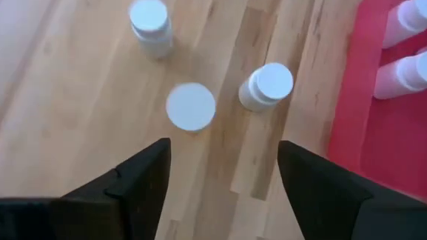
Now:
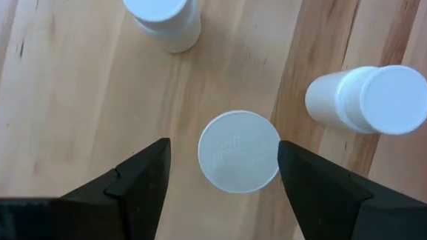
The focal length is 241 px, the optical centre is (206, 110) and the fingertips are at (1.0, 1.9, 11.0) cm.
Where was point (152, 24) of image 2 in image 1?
[143, 33]
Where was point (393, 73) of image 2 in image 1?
[272, 68]
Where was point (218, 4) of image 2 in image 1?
[185, 30]
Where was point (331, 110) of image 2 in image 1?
[249, 93]
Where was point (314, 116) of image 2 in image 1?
[243, 103]
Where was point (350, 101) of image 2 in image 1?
[255, 83]
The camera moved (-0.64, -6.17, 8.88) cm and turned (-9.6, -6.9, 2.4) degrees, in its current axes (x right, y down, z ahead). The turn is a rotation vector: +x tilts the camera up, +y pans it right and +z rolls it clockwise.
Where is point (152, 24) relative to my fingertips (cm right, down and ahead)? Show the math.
Same point in image 1: (143, 33)
Lens distortion: small
With the camera's turn undone = (143, 33) rotated by (9.6, 6.9, -2.4) degrees = (166, -10)
Disparity in y = -10 - 24 = -34 px
Pixels from centre = -10 - 110 = -120 px
Depth = (focal length * move down - pixels from centre * move ahead) / disparity = (241 * (-6.17) - (-120) * 8.88) / (-34) = (-1486.97 - (-1065.6)) / (-34) = -421.37 / (-34) = 12.4 cm
Right of the camera = (x - centre x) * depth / focal length = (152 - 206) * 12.4 / 241 = -2.8 cm
Down from the camera = (y - centre y) * depth / focal length = (24 - 110) * 12.4 / 241 = -4.4 cm
Offset = (right, down, depth) - fingertips = (-2.8, -4.4, 12.4) - (1.0, 1.9, 11.0) = (-3.8, -6.3, 1.4) cm
If I closed now, would that point be between the fingertips? no
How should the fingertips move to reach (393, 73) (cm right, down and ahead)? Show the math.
Same point in image 1: (272, 68)
Lens distortion: small
With the camera's turn undone = (272, 68) rotated by (9.6, 6.9, -2.4) degrees = (306, 18)
Disparity in x = 306 - 393 = -87 px
Pixels from centre = 306 - 206 = 100 px
Depth = (focal length * move right - pixels from centre * move ahead) / disparity = (241 * (-0.64) - 100 * 8.88) / (-87) = (-154.24 - 888) / (-87) = -1042.24 / (-87) = 12.0 cm
Right of the camera = (x - centre x) * depth / focal length = (393 - 206) * 12.0 / 241 = 9.3 cm
Down from the camera = (y - centre y) * depth / focal length = (73 - 110) * 12.0 / 241 = -1.8 cm
Offset = (right, down, depth) - fingertips = (9.3, -1.8, 12.0) - (1.0, 1.9, 11.0) = (8.3, -3.7, 1.0) cm
If I closed now, would that point be between the fingertips? no
